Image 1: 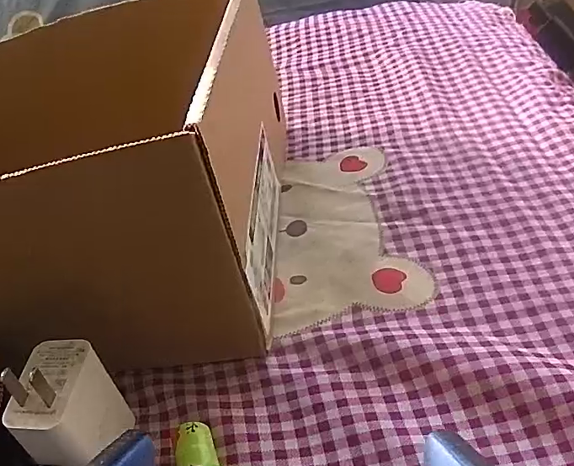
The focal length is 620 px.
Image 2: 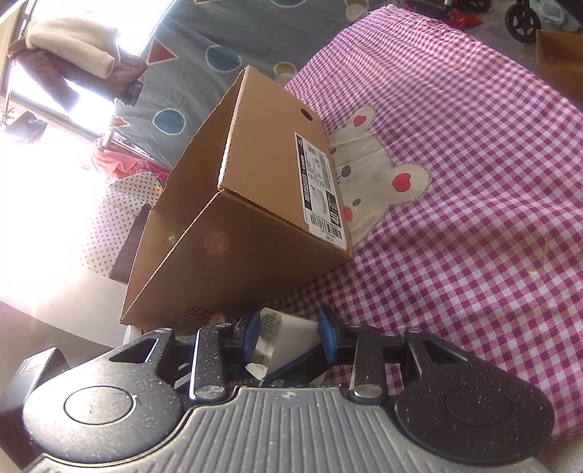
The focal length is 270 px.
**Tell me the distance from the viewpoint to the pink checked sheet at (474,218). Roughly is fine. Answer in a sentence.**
It's roughly 0.13 m from the lens.

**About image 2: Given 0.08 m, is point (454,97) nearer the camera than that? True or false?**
False

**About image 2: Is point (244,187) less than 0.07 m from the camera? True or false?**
False

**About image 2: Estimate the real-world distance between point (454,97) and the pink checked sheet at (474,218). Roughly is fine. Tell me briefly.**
0.11 m or so.

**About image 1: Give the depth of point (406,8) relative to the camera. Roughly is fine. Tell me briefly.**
Somewhere near 0.55 m.

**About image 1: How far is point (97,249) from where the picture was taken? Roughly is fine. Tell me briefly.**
Estimated at 0.22 m.

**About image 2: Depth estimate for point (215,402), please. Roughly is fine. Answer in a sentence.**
Its depth is about 0.05 m.

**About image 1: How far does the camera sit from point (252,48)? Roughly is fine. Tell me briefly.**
Depth: 0.33 m.

